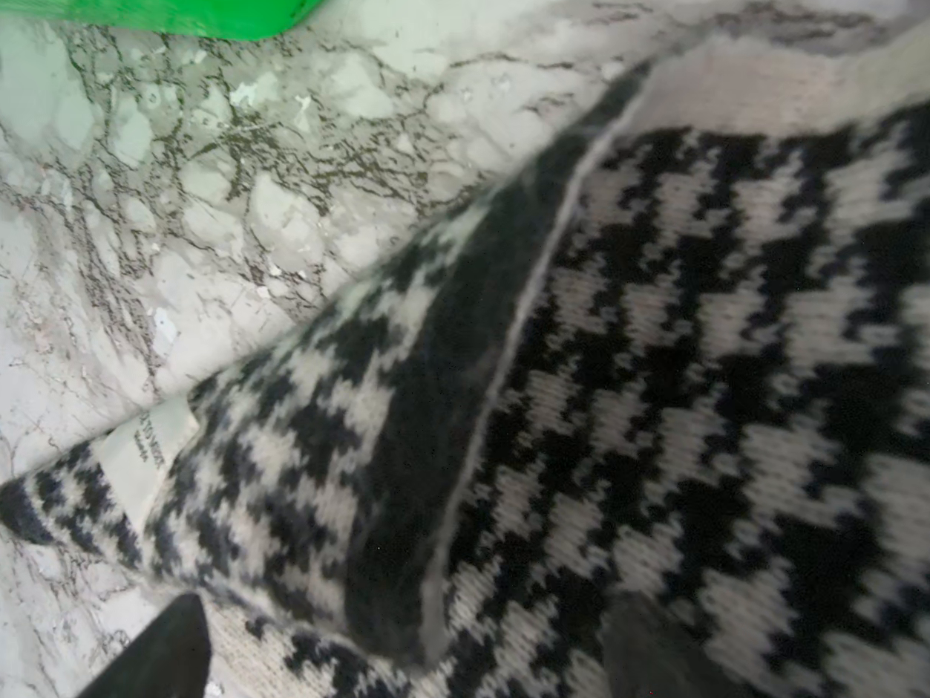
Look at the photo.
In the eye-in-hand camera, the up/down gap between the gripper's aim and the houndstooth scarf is 3.7 cm up.
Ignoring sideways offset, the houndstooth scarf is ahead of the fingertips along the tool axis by 2.5 cm.
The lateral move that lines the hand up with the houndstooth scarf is 6.5 cm to the right.
